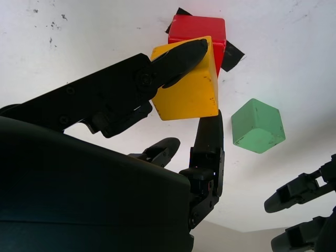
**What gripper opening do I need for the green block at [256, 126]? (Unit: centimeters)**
6.2 centimeters

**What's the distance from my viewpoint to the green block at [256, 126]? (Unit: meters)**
0.242 meters

